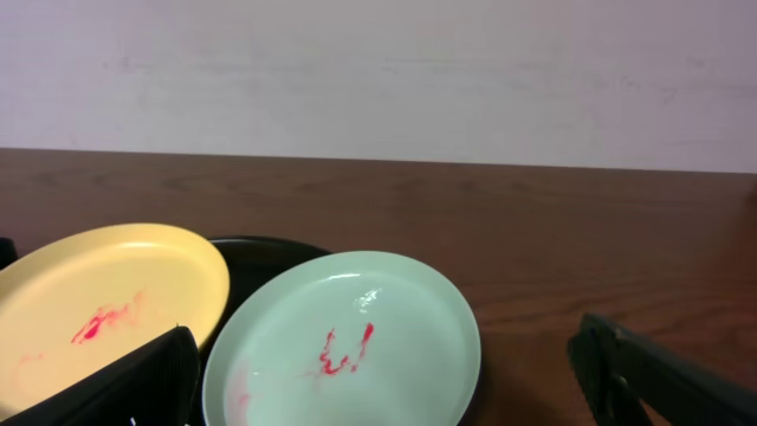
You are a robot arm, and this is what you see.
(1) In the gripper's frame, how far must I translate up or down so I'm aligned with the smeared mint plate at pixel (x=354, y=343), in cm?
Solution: Down: 13.2cm.
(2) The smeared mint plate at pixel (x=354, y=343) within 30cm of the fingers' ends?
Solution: Yes.
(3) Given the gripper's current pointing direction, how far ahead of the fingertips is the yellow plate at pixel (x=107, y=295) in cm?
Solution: Approx. 18.4cm.
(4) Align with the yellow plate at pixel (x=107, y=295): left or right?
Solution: Left.
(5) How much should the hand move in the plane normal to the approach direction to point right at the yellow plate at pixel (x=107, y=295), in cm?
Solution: Left: 22.3cm, then down: 12.2cm.
